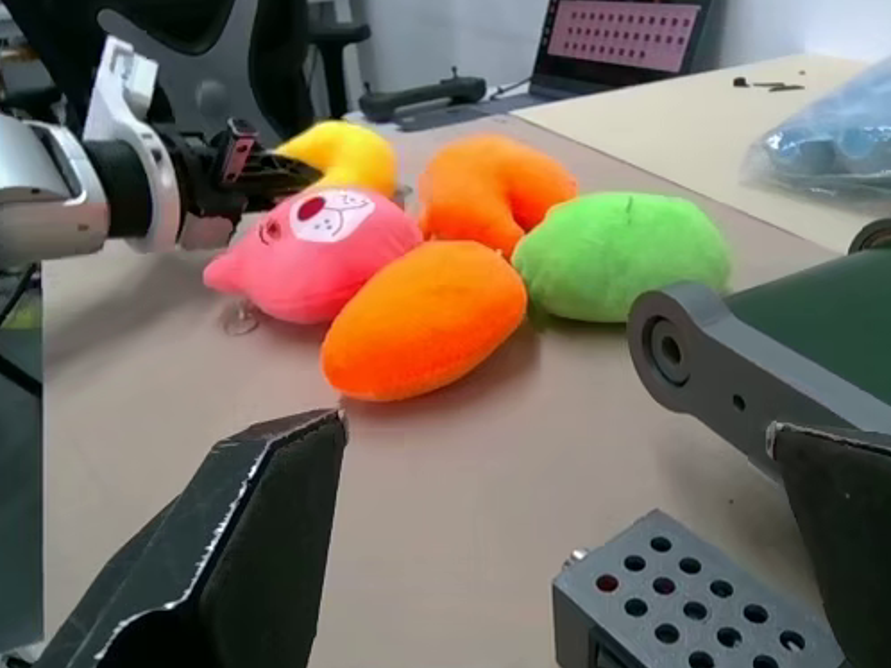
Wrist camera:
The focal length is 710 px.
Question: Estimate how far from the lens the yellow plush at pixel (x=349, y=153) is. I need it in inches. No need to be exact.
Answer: about 18 inches

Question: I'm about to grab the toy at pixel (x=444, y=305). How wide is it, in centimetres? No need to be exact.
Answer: about 6 centimetres

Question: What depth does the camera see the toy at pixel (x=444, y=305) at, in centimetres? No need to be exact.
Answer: about 30 centimetres

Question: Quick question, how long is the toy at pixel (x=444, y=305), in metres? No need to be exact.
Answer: about 0.09 metres

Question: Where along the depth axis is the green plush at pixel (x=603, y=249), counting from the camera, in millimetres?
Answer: about 328 millimetres

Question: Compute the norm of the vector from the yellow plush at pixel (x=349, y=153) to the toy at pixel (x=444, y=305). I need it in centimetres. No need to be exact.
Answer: about 22 centimetres

